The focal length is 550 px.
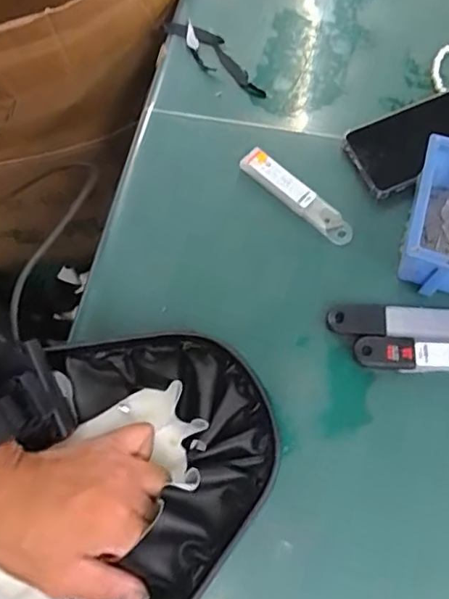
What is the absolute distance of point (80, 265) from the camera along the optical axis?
1.223 metres

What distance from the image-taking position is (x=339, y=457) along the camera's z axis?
450mm

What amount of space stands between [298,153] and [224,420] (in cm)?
26.6

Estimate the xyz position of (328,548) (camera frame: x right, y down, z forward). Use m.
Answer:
(0.078, 0.177, 0.433)

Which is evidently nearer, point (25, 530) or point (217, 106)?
point (25, 530)

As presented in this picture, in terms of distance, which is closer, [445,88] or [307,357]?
[307,357]

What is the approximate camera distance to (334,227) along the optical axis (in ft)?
1.632

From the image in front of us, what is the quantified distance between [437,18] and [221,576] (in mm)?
579

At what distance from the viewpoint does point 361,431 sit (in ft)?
1.482

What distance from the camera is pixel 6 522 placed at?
327mm

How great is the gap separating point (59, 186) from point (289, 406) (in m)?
0.549

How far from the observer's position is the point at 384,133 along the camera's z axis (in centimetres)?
51.4

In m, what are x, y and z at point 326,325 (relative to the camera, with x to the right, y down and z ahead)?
(0.088, 0.020, 0.474)

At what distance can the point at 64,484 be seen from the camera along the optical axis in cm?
34.1

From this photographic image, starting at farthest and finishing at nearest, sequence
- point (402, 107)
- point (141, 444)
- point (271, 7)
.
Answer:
point (271, 7), point (402, 107), point (141, 444)

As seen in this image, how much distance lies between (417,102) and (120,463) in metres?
0.425

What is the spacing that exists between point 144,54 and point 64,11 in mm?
120

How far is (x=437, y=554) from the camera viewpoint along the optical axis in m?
0.424

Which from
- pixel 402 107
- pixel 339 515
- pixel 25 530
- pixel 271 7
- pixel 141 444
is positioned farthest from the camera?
pixel 271 7

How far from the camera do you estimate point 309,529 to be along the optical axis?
439 millimetres

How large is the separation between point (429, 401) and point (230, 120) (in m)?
0.321

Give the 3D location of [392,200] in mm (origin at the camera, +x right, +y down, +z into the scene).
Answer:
(160, -95, 505)
